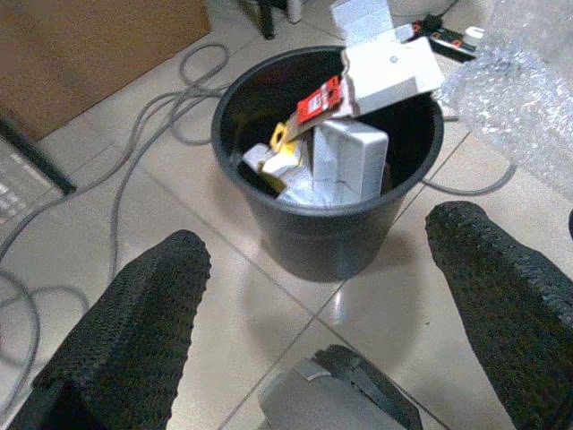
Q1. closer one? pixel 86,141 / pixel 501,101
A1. pixel 501,101

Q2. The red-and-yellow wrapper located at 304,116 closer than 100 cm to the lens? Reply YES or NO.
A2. YES

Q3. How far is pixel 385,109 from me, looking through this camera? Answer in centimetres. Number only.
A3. 48.0

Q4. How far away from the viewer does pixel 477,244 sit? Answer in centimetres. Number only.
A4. 7.8

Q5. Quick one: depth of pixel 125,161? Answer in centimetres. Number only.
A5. 76.7

